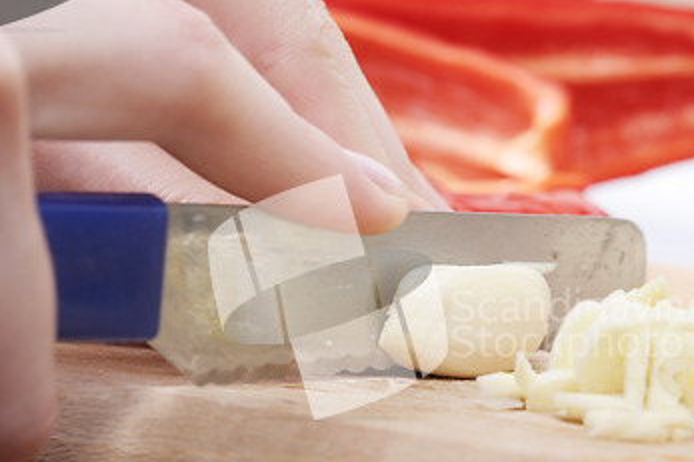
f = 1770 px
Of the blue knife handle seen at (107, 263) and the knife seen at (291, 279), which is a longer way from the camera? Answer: knife
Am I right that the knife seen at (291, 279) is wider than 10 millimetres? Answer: Yes.
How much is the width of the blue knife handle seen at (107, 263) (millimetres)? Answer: 22
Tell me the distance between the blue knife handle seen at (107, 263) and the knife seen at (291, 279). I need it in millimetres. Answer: 47
